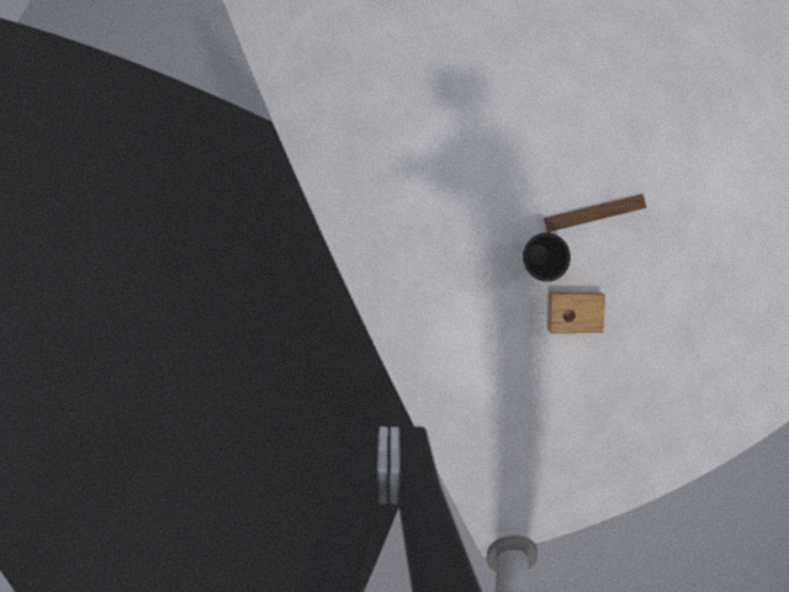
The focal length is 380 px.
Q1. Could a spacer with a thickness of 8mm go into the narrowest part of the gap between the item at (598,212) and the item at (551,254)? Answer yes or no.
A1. Yes

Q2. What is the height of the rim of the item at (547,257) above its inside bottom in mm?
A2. 80

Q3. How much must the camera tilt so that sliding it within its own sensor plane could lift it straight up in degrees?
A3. 74

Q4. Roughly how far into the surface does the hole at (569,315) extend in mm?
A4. 21

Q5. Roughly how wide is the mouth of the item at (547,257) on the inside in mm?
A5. 47

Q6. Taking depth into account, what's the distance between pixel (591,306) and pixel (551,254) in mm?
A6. 84

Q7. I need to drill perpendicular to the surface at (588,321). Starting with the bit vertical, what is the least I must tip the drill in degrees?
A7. 0

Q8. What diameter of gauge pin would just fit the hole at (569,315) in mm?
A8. 17

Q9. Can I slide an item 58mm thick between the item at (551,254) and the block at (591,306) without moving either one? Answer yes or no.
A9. No

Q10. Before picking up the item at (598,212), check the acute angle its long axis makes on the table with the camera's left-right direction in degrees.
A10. 16

